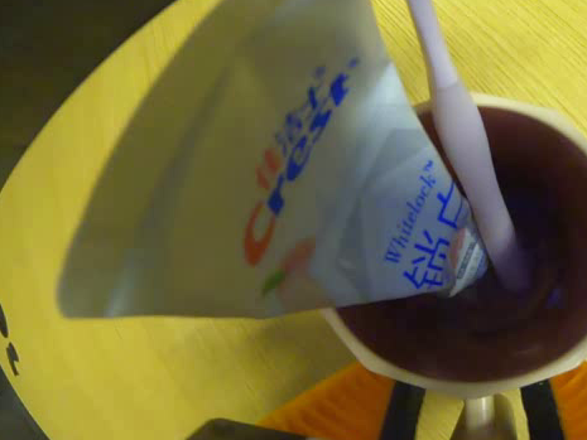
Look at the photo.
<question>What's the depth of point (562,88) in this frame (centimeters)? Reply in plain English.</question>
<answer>Looks like 16.3 centimeters.</answer>
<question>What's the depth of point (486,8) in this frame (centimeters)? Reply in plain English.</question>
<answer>Looks like 19.0 centimeters.</answer>
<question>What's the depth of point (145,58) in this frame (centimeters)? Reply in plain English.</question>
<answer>Looks like 32.9 centimeters.</answer>
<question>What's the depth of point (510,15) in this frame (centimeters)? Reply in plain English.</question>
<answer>Looks like 18.2 centimeters.</answer>
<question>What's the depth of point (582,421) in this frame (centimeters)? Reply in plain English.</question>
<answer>Looks like 6.8 centimeters.</answer>
